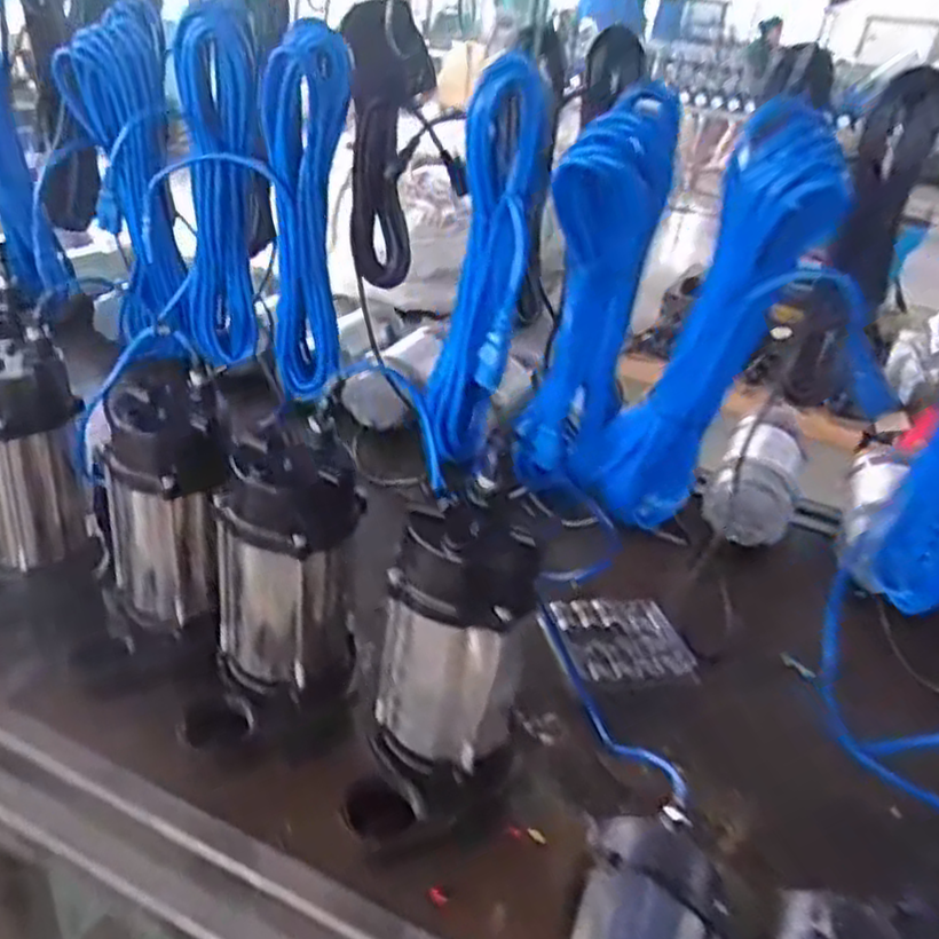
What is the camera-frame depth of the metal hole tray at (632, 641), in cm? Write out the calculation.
Opposite edges: (549, 604), (695, 680)
Physical span across the view ≈ 21.4 cm
Span in pixels = sqrt((695 - 549)^2 + (680 - 604)^2) = 165 px
Focal length ≈ 820 px
Distance from the camera = focal length * physical span / span in pixels = 820 * 21.4 / 165 = 106.4 cm
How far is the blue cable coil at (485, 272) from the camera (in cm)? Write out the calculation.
Opposite edges: (513, 52), (444, 487)
Physical span across the view ≈ 37.0 cm
Span in pixels = sqrt((513 - 444)^2 + (487 - 52)^2) = 440 px
Distance from the camera = focal length * physical span / span in pixels = 820 * 37.0 / 440 = 69.0 cm
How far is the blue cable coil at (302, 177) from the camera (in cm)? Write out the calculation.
Opposite edges: (305, 19), (305, 402)
Physical span across the view ≈ 36.8 cm
Span in pixels = 402 - 19 = 383 px
Distance from the camera = focal length * physical span / span in pixels = 820 * 36.8 / 383 = 78.8 cm
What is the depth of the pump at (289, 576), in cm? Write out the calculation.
Opposite edges: (294, 416), (294, 702)
Physical span across the view ≈ 27.7 cm
Span in pixels = 702 - 416 = 286 px
Distance from the camera = focal length * physical span / span in pixels = 820 * 27.7 / 286 = 79.4 cm
